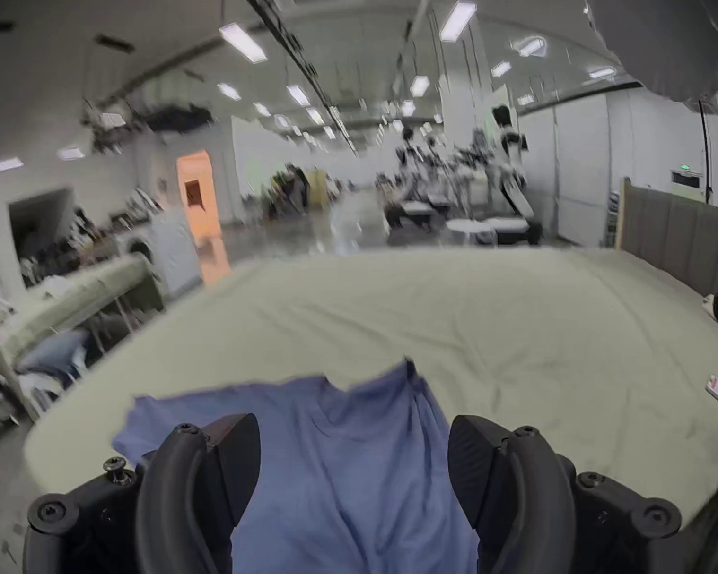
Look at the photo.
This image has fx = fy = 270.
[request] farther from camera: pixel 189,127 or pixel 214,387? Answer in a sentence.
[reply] Pixel 189,127 is further.
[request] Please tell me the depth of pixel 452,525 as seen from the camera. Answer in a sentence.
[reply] I'd say 6.9 inches.
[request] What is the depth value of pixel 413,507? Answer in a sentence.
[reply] Its depth is about 7.9 inches.
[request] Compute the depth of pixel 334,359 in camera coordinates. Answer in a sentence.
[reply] Its depth is about 17.7 inches.
